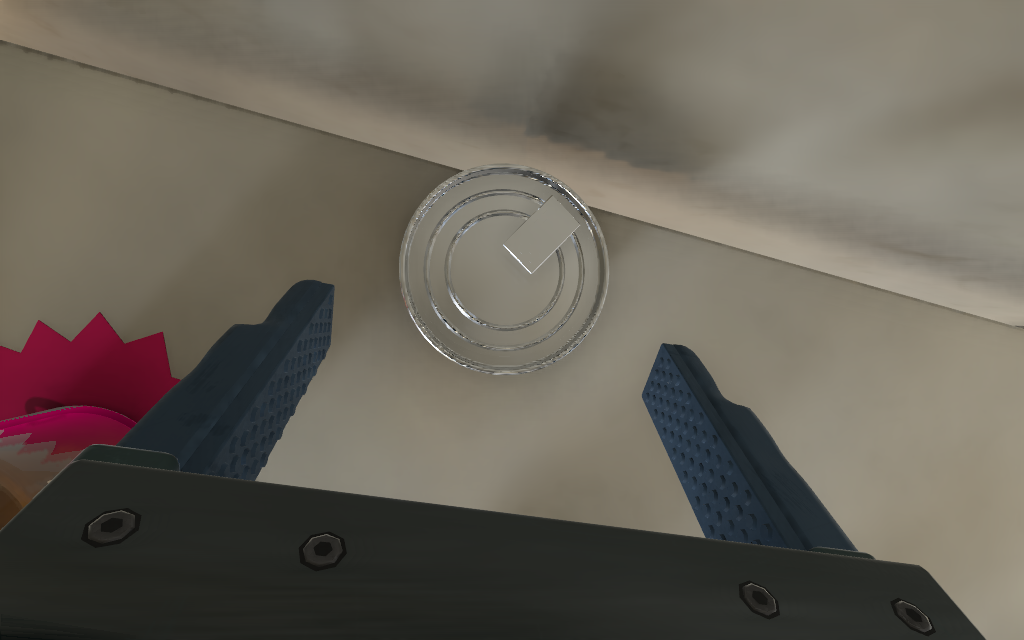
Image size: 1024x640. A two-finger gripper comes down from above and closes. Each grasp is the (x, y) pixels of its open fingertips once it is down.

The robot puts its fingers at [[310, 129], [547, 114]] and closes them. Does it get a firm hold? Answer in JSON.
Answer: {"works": false, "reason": "misses"}

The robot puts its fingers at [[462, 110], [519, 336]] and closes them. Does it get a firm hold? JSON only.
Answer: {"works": false, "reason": "finger_hits_object"}

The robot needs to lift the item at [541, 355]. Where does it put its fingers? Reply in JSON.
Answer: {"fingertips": [[425, 182], [565, 367]]}

